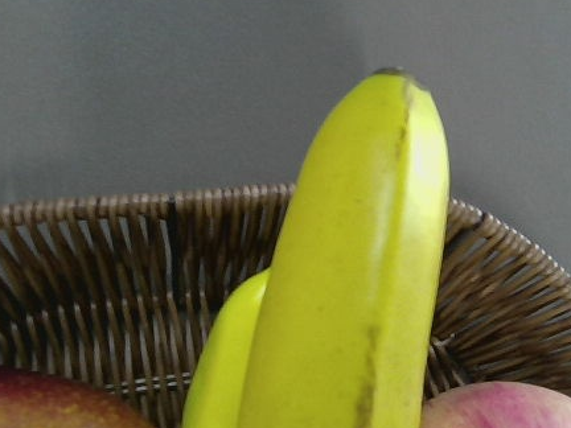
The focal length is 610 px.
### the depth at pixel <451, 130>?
approximately 26.3 cm

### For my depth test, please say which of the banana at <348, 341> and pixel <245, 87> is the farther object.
pixel <245, 87>

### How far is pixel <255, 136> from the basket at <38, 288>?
approximately 10.1 cm

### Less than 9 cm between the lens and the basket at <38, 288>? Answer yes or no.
no

